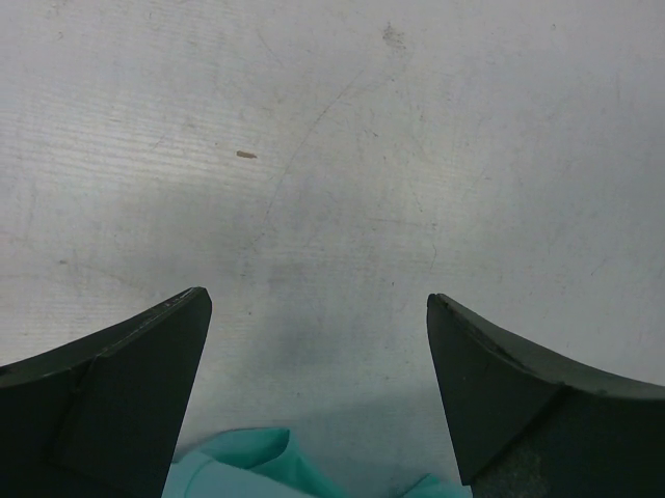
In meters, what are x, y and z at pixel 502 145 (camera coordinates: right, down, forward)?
(0.134, -0.084, 0.317)

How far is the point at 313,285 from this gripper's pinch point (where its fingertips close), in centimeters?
13.6

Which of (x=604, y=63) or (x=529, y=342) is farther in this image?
(x=604, y=63)

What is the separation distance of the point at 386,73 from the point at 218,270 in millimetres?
174

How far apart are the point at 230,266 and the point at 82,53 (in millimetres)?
144

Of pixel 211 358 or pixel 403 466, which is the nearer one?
pixel 211 358

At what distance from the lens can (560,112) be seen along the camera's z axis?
330mm

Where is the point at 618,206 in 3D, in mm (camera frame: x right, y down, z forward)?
(262, -42, 367)

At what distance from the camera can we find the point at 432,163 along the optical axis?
300 millimetres

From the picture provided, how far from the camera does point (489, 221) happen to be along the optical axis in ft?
1.063

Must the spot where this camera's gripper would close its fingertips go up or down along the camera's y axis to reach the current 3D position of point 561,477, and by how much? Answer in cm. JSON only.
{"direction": "down", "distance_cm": 1.9}

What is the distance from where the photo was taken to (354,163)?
281mm

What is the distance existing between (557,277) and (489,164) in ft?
0.407

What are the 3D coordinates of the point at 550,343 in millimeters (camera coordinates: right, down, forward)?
(198, 81, 365)

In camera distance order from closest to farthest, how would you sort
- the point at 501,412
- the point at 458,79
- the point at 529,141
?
the point at 501,412
the point at 458,79
the point at 529,141

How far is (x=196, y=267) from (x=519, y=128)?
0.866 ft

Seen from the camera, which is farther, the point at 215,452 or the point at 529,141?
the point at 529,141

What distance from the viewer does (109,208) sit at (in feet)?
0.778

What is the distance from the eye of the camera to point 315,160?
0.272m

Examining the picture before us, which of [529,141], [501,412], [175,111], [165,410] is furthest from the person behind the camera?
[529,141]

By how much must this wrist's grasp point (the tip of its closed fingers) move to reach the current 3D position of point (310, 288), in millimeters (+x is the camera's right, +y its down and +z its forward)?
(-9, 7, 135)

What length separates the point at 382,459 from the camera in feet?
1.069

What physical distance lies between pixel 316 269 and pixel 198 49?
0.155 meters

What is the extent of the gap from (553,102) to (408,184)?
0.146 meters

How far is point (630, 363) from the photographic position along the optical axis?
15.90 inches

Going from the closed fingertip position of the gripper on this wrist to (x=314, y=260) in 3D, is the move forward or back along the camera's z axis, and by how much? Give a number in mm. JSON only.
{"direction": "forward", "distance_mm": 133}

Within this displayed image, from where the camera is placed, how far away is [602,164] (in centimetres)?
35.3
